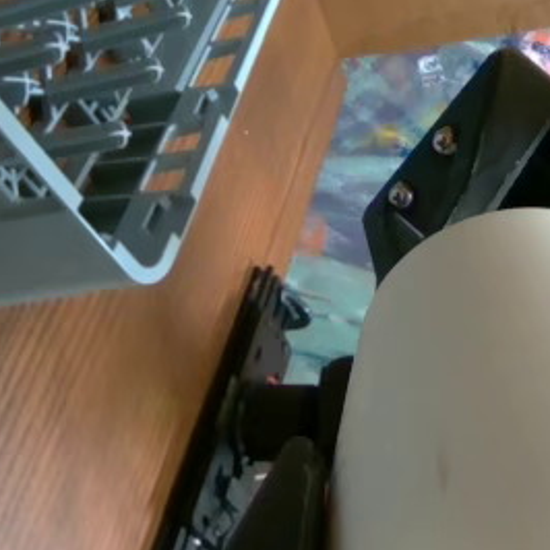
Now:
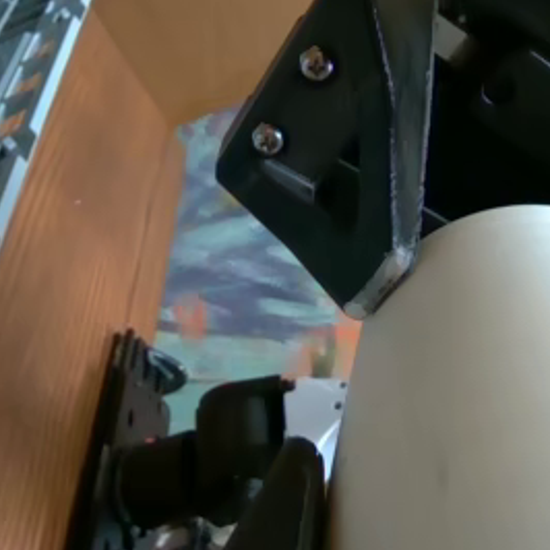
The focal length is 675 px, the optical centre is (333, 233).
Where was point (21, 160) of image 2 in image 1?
[223, 119]
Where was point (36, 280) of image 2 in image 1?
[200, 209]
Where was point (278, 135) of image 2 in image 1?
moved
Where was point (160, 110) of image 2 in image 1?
[333, 40]
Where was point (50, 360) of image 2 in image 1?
[200, 287]
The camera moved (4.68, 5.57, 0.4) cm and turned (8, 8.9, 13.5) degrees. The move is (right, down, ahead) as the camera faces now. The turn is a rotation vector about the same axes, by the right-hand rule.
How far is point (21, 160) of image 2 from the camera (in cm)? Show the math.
In image 1: (223, 119)
Lens distortion: small
With the camera's turn undone = (223, 119) rotated by (-8, -8.9, -13.5) degrees = (101, 253)
Shift in y = 253 - 160 = 93 px
Pixels from centre = 253 - 233 = 20 px
Depth = (focal length * move down - pixels from centre * move ahead) / shift = (675 * 5.57 - 20 * 0.4) / 93 = (3759.75 - 8) / 93 = 3751.75 / 93 = 40.3 cm
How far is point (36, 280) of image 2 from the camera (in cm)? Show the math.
In image 1: (200, 209)
Lens distortion: small
With the camera's turn undone = (200, 209) rotated by (-8, -8.9, -13.5) degrees = (95, 350)
Shift in y = 350 - 280 = 70 px
Pixels from centre = 350 - 233 = 117 px
Depth = (focal length * move down - pixels from centre * move ahead) / shift = (675 * 5.57 - 117 * 0.4) / 70 = (3759.75 - 46.8) / 70 = 3712.95 / 70 = 53.0 cm
